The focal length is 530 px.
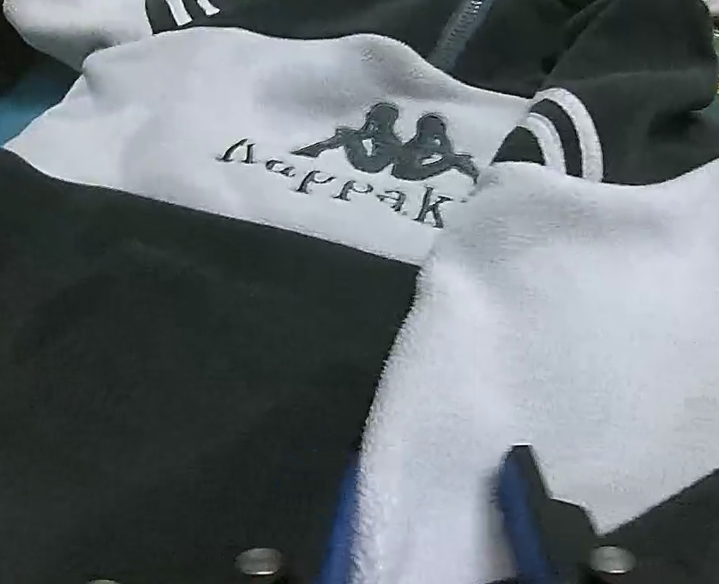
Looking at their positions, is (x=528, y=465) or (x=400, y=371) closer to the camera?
(x=528, y=465)

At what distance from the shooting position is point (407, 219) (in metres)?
0.182

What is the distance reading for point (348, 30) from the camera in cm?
24.1

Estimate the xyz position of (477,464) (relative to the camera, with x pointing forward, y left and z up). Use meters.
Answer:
(0.113, -0.026, -0.039)

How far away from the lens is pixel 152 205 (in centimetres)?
18.6

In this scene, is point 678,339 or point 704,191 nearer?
point 678,339

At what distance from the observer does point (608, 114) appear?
0.178m

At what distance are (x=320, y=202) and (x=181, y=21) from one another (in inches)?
7.41

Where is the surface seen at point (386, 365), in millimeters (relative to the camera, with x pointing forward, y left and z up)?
(131, -7, -18)

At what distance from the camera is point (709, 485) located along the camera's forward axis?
0.340 ft

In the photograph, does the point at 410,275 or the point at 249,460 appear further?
the point at 410,275

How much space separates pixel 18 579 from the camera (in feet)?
0.329

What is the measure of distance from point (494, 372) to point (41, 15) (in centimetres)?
33.7

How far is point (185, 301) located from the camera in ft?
0.511

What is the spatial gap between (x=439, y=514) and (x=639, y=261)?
3.84 inches

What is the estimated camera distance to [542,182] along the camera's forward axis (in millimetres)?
150

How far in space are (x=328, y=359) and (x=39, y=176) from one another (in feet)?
0.549
